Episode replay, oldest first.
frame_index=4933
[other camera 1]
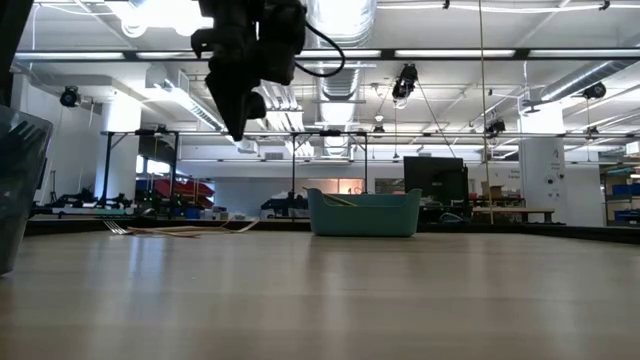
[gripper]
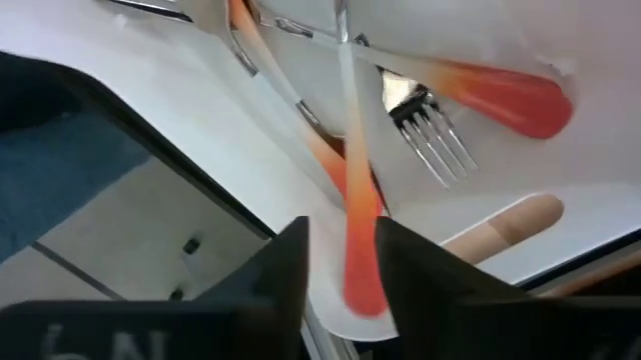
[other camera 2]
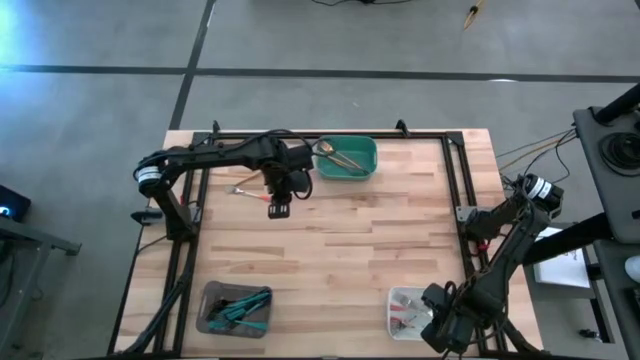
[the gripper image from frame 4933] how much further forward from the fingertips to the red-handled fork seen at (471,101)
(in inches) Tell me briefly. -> About 2.2 in along the axis.
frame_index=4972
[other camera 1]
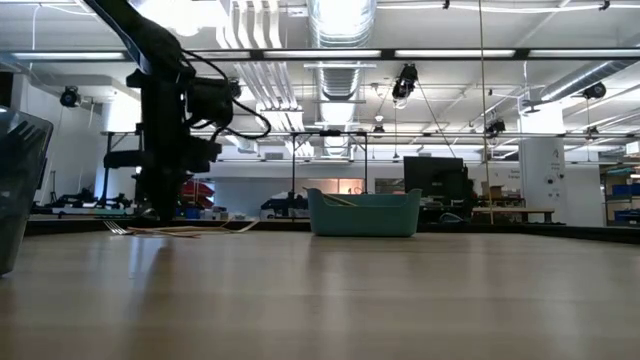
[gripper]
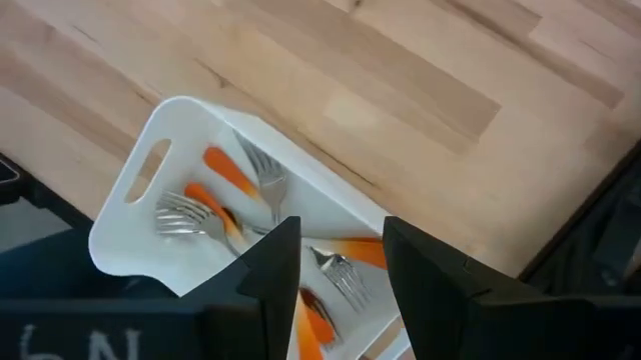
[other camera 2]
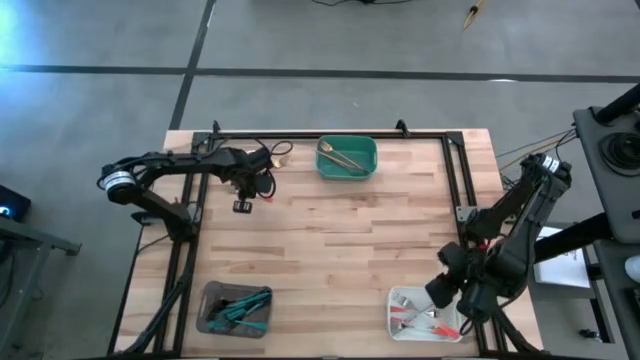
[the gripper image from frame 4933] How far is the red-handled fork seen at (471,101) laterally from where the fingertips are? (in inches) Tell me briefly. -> Just about 2.3 in right.
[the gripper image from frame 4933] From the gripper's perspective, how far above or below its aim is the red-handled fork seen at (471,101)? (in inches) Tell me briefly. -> Approximately 1.4 in up.
